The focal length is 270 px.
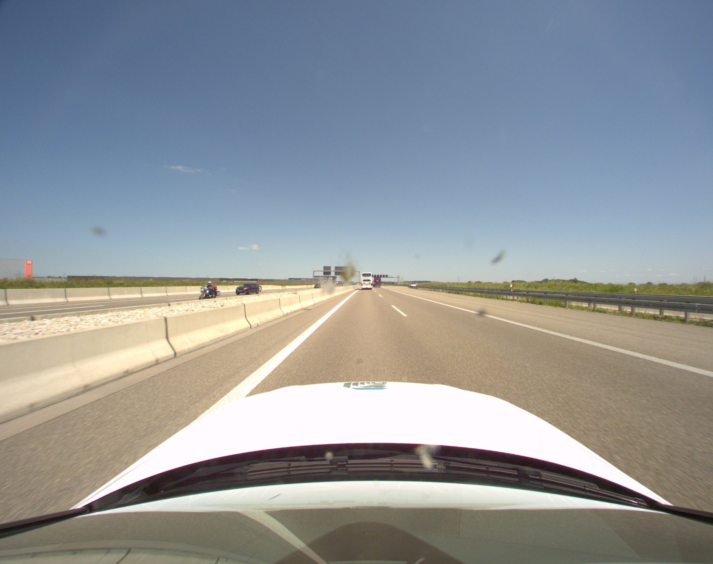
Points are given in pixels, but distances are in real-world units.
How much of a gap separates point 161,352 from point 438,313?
10.8 meters

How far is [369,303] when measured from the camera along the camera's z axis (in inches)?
800

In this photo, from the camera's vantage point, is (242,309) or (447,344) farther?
(242,309)

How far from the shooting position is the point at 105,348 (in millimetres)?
4343

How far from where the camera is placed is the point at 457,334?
7756mm

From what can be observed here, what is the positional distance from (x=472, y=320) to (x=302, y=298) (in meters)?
10.2

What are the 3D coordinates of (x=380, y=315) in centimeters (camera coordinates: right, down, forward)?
(86, 162, 1242)

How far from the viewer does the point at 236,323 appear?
845cm

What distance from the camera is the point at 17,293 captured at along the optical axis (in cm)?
1889

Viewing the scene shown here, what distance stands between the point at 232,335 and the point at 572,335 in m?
9.62

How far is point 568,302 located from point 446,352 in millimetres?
15977

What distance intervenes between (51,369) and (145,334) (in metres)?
1.52

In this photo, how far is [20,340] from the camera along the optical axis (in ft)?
11.1

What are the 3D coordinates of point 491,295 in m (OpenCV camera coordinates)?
(13.12, 1.46, 26.97)

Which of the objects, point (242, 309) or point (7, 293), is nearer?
point (242, 309)

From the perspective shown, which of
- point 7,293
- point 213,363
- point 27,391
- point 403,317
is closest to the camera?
point 27,391

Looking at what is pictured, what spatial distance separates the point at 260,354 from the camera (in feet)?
18.8

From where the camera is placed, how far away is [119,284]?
3024 centimetres

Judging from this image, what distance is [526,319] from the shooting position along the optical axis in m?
10.7

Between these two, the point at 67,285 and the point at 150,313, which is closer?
the point at 150,313

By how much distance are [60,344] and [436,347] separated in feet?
21.2

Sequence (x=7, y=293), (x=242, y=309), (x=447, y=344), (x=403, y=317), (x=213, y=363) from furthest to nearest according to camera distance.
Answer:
(x=7, y=293) → (x=403, y=317) → (x=242, y=309) → (x=447, y=344) → (x=213, y=363)

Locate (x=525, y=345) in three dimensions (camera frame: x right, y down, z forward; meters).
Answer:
(3.89, 1.51, 6.32)
